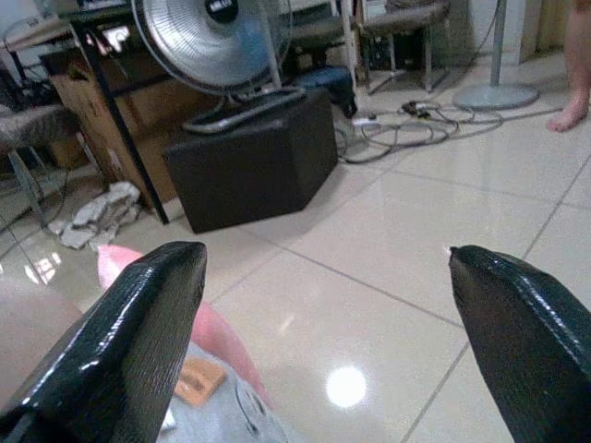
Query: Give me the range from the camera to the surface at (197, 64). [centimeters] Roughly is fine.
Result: 103
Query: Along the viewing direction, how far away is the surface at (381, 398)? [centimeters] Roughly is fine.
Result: 66
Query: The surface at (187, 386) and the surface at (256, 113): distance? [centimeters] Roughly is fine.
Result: 91
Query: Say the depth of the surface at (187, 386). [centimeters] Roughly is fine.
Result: 31
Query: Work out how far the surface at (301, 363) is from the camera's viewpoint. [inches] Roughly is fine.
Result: 30
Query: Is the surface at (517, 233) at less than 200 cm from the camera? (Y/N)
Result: Y
